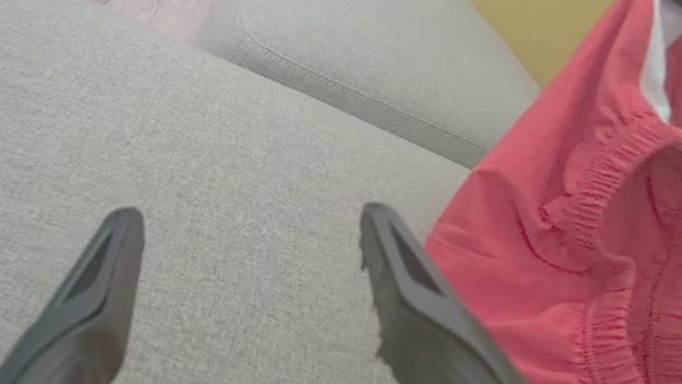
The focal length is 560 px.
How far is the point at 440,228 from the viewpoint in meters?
0.296

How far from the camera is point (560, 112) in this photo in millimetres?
279

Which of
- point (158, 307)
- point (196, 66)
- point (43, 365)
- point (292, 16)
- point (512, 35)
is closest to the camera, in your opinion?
point (43, 365)

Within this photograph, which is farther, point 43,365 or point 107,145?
point 107,145

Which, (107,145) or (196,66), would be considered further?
(196,66)

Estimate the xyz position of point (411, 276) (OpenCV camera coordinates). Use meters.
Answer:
(0.011, 0.013, 0.091)

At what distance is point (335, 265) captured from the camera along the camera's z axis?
293mm

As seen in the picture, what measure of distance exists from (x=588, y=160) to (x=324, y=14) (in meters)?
0.508

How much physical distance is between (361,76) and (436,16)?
367 millimetres

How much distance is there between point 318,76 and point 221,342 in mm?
444

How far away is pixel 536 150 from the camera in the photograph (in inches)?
10.85

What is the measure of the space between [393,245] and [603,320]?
183 mm

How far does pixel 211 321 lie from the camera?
23.0 cm

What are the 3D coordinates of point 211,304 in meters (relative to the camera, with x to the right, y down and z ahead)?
(-0.056, 0.049, 0.236)

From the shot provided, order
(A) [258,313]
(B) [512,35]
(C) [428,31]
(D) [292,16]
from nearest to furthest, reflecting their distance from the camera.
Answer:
(A) [258,313]
(D) [292,16]
(C) [428,31]
(B) [512,35]

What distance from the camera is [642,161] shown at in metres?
0.251

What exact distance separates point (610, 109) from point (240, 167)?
0.187 metres

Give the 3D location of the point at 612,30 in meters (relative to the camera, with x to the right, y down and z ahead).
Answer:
(0.129, -0.079, 0.287)

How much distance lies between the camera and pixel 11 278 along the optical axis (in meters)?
0.198

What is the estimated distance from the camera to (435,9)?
3.254 feet

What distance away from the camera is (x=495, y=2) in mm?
1438

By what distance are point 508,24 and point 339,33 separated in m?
0.768

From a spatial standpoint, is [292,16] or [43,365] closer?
[43,365]
